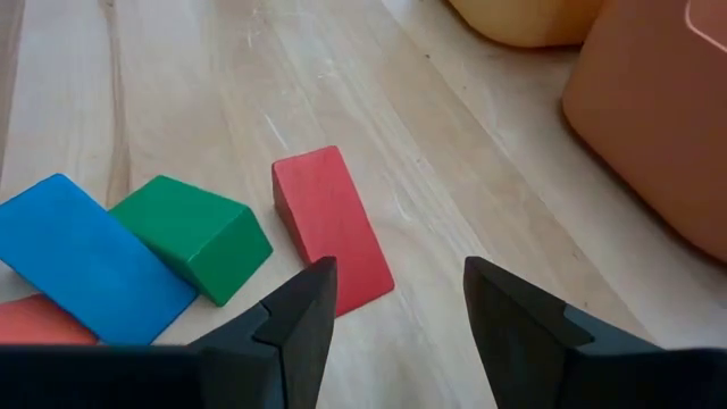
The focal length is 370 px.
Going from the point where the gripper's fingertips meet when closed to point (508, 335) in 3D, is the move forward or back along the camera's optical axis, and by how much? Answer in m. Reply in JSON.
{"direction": "back", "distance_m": 0.031}

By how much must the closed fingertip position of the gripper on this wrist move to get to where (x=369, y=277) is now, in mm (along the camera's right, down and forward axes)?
(-9, 10, 37)

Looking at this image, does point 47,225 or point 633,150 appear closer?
point 47,225

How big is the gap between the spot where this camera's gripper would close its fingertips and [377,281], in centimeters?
4.0

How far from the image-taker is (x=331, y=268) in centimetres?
9.6

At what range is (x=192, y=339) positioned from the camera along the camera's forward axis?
5.02 inches

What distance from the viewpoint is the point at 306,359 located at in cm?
7.4

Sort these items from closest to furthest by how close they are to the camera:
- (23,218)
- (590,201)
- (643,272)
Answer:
(23,218), (643,272), (590,201)

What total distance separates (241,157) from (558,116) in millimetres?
196

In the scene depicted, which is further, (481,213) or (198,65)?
(198,65)

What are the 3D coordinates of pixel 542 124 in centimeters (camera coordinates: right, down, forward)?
(11.0, -5.1, 23.0)

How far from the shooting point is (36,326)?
11.3cm

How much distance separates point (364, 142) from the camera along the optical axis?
0.647 feet

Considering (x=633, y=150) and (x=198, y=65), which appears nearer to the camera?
(x=633, y=150)

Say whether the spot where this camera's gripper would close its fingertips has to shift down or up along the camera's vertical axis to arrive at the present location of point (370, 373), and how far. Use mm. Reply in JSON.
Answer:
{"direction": "down", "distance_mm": 40}

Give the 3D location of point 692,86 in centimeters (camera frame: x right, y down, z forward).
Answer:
(13.9, -5.1, 15.6)

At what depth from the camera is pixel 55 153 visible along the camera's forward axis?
16.4cm

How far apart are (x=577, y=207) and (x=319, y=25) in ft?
0.670

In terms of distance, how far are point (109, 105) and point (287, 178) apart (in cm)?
11.5

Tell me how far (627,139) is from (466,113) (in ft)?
0.280

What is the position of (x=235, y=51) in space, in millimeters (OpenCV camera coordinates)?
(-81, -96, 228)

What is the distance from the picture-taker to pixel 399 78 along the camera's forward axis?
0.236 metres

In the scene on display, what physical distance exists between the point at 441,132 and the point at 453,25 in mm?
129

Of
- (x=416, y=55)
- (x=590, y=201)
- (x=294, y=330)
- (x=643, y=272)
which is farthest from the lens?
(x=416, y=55)

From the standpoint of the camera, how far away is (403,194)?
18.0 cm

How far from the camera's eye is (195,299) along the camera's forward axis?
136 mm

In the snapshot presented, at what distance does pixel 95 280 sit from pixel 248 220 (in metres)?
0.052
